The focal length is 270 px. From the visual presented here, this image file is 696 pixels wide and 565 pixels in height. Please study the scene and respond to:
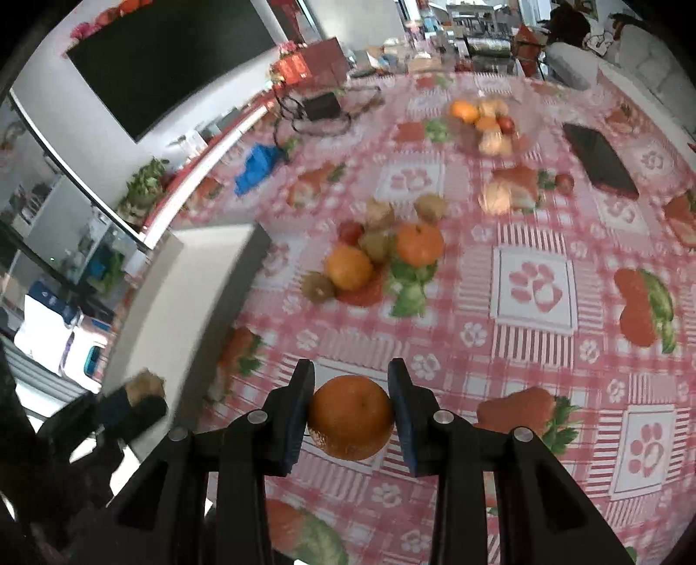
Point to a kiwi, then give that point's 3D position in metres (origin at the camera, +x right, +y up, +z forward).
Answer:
(318, 286), at (-0.025, 0.008, 0.213)

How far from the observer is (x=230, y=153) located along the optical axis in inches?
17.47

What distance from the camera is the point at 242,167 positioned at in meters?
0.440

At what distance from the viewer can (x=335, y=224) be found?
0.885 feet

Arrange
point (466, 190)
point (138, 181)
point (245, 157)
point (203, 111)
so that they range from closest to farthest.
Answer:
1. point (466, 190)
2. point (245, 157)
3. point (138, 181)
4. point (203, 111)

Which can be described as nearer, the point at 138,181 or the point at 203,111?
the point at 138,181

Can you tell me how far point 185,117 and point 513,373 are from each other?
2.297 metres

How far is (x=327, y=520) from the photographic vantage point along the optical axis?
138 millimetres

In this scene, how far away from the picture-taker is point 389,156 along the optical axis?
0.304 meters

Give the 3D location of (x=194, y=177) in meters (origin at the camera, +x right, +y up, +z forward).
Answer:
(-1.008, 0.774, 1.403)

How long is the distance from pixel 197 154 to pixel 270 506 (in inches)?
80.85

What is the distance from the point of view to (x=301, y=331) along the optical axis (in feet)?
0.725

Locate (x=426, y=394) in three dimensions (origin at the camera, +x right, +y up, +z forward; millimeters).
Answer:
(27, -35, 90)

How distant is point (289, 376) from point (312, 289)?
0.237ft

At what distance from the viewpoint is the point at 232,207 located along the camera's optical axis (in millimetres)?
371

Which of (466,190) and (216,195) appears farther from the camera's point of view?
(216,195)

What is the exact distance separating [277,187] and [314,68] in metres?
2.357

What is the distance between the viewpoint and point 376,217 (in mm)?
231
